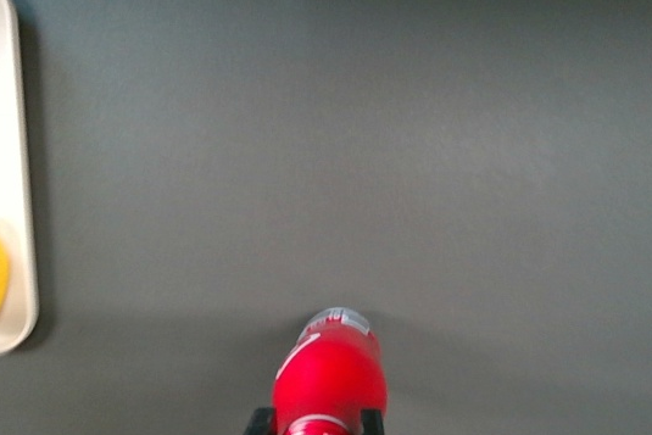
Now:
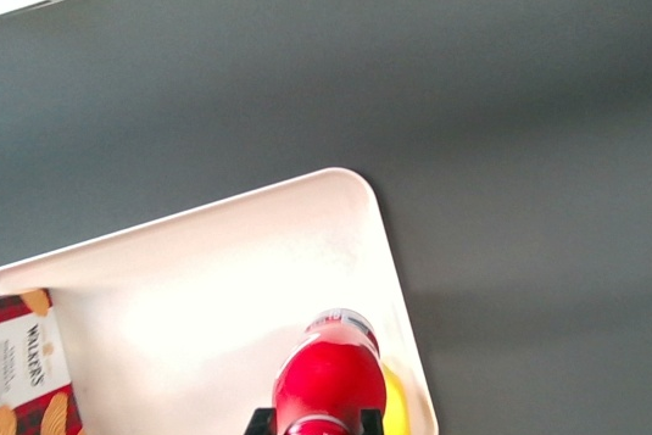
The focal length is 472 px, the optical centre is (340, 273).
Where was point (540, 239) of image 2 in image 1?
[200, 121]
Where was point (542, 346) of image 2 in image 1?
[177, 248]
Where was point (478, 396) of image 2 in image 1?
[93, 287]
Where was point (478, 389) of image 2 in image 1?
[95, 278]
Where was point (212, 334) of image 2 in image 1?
out of view
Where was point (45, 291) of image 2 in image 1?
out of view
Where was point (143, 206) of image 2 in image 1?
out of view
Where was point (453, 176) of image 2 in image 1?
[118, 18]
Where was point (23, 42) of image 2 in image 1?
out of view
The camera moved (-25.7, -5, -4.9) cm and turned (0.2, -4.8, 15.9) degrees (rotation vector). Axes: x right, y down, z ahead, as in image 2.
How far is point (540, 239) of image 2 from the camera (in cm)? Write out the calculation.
In image 1: (200, 121)
Lens distortion: small
Without the rotation = (200, 121) rotated by (-0.2, 4.8, -15.9) degrees = (207, 164)
Disparity in x = 207 - 540 = -333 px
Pixels from centre = 207 - 340 = -133 px
Depth = (focal length * move right - pixels from centre * move ahead) / disparity = (472 * (-25.7) - (-133) * (-4.9)) / (-333) = (-12130.4 - 651.7) / (-333) = -12782.1 / (-333) = 38.4 cm
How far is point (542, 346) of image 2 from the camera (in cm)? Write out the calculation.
In image 1: (177, 248)
Lens distortion: small
Without the rotation = (177, 248) rotated by (-0.2, 4.8, -15.9) degrees = (219, 289)
Disparity in x = 219 - 542 = -323 px
Pixels from centre = 219 - 340 = -121 px
Depth = (focal length * move right - pixels from centre * move ahead) / disparity = (472 * (-25.7) - (-121) * (-4.9)) / (-323) = (-12130.4 - 592.9) / (-323) = -12723.3 / (-323) = 39.4 cm
